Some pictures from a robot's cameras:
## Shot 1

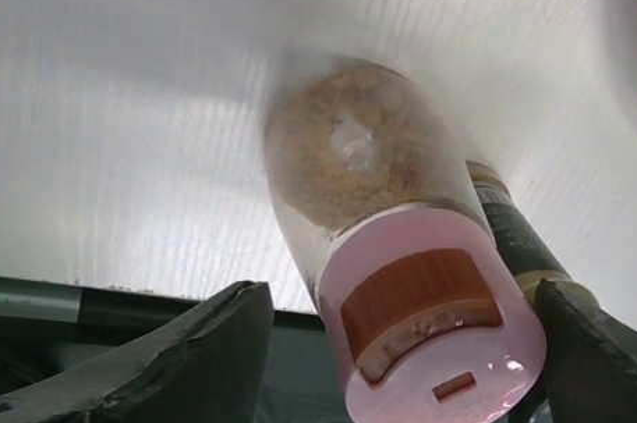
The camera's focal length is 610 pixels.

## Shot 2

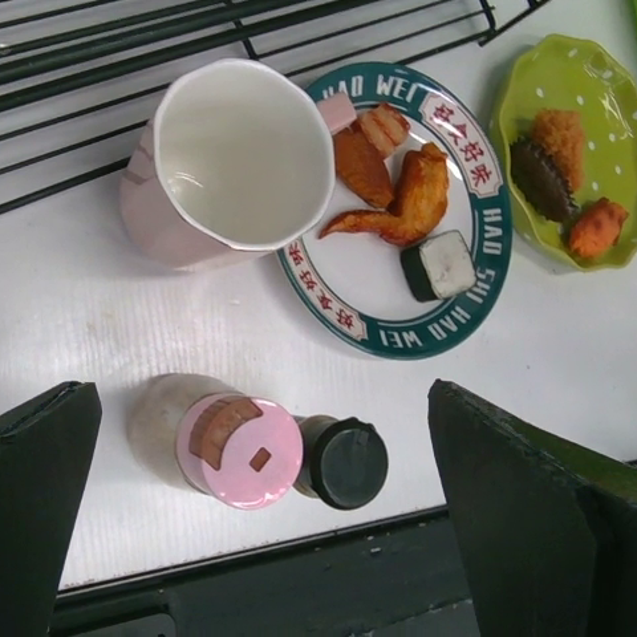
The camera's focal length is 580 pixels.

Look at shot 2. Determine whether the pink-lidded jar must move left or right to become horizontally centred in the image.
right
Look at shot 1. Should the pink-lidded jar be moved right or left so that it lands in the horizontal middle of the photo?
left
